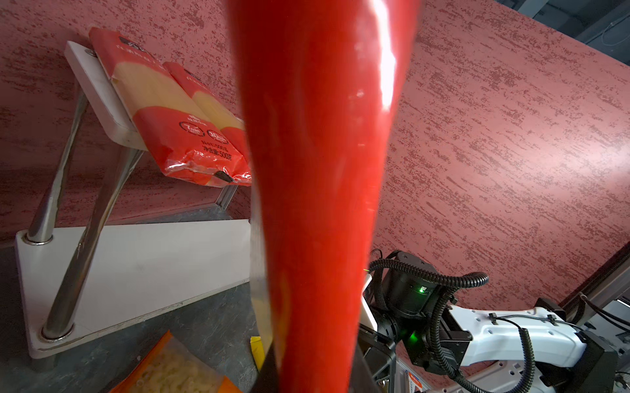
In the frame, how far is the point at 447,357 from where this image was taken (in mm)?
281

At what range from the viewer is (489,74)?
59.8 centimetres

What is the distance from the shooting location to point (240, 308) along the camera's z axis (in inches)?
21.20

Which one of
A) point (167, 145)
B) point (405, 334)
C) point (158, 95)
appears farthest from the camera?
point (405, 334)

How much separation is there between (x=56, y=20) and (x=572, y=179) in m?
1.050

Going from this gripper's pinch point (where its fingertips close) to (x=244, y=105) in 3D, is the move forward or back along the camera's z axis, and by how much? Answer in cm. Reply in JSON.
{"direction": "back", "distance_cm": 3.0}

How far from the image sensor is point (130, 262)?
40.0cm

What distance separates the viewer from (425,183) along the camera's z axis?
0.669 metres

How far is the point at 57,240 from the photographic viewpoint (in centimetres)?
36.0

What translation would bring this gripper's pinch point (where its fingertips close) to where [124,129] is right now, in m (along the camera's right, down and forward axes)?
(-0.157, -0.102, 0.091)

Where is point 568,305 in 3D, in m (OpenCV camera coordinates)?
(0.670, 0.271, 0.579)

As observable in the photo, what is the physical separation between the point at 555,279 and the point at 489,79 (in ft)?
1.751

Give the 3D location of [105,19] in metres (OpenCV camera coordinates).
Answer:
(-0.306, -0.243, 0.325)

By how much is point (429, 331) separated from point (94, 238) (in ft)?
1.302

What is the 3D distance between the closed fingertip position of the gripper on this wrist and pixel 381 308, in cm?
23.7

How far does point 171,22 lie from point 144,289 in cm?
44.1

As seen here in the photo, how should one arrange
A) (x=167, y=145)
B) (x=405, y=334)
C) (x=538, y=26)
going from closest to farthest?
(x=167, y=145)
(x=405, y=334)
(x=538, y=26)

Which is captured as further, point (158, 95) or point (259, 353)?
point (158, 95)

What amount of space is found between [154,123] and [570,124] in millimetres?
870

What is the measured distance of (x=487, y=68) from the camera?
59.8 cm

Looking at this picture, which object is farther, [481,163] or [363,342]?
[481,163]

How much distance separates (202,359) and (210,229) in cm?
28.5

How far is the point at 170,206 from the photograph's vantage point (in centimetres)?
67.4

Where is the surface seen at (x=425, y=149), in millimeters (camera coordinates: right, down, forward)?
(337, -129, 661)

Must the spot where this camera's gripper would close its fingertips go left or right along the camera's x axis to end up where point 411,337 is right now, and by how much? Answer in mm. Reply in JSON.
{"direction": "right", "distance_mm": 135}

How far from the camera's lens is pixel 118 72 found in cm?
22.1

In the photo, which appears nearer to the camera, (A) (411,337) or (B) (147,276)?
(A) (411,337)
